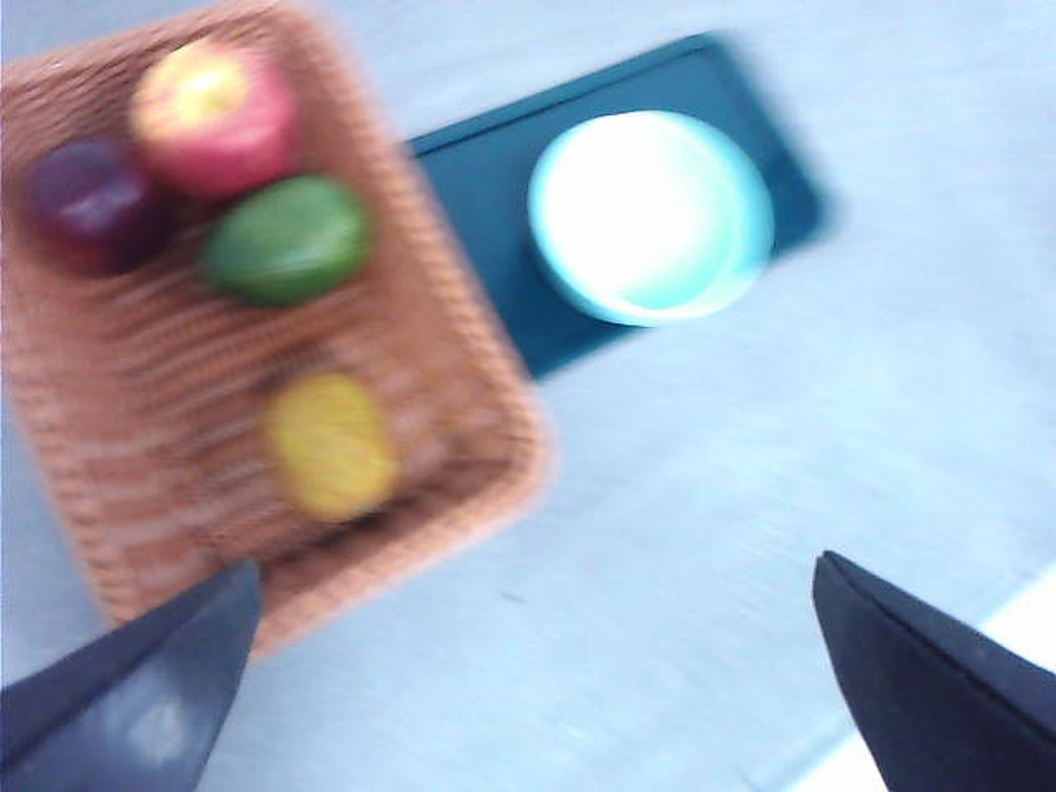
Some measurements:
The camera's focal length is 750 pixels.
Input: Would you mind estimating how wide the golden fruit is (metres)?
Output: The golden fruit: about 0.052 meters.
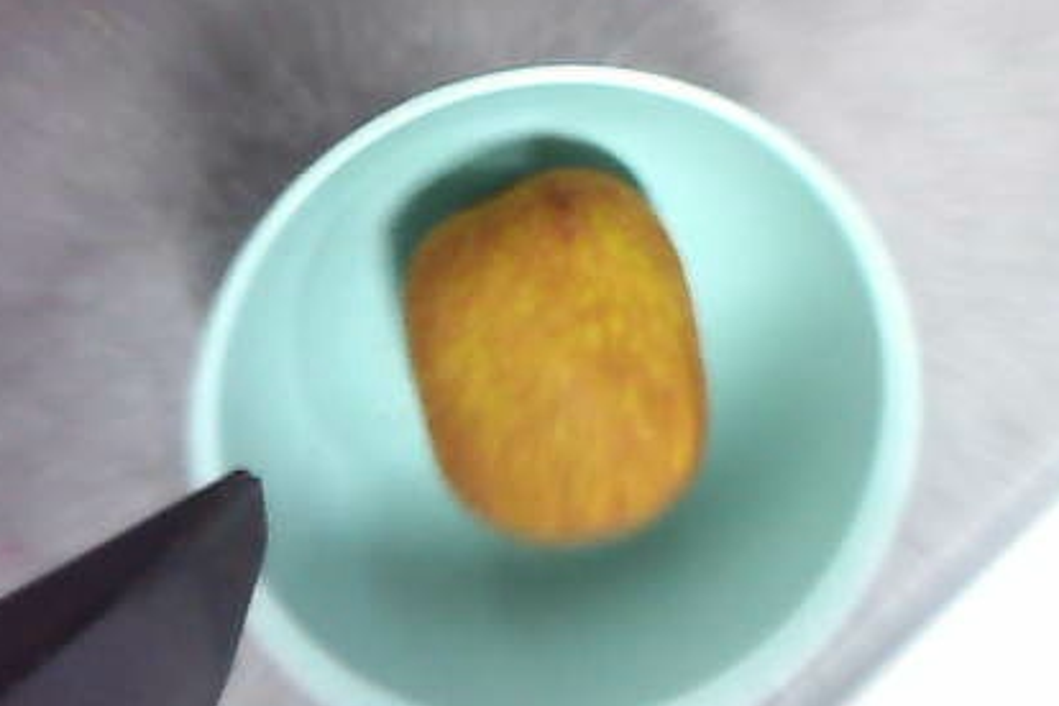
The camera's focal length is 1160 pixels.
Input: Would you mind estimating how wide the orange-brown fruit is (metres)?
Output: The orange-brown fruit: about 0.052 meters.
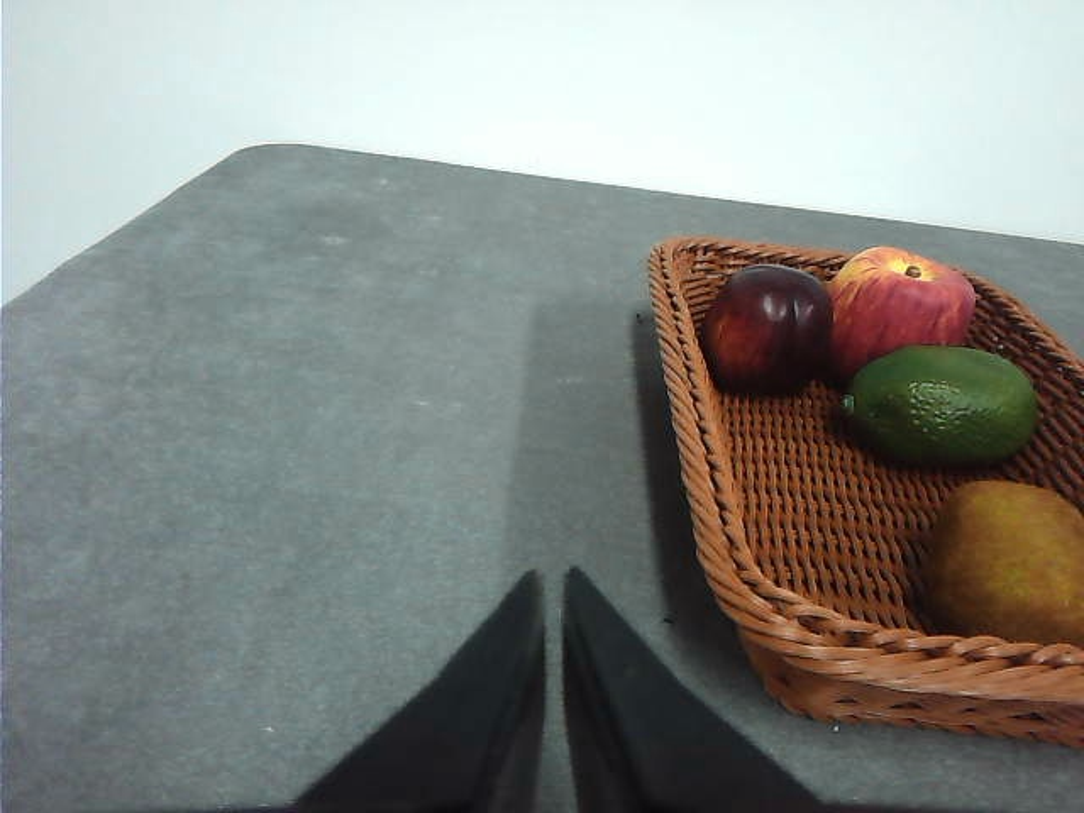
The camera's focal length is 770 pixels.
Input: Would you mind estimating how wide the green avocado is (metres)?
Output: The green avocado: about 0.053 meters.
